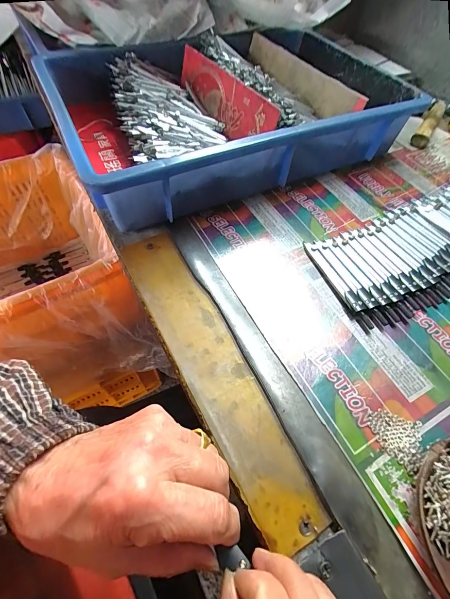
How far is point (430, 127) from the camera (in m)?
0.455
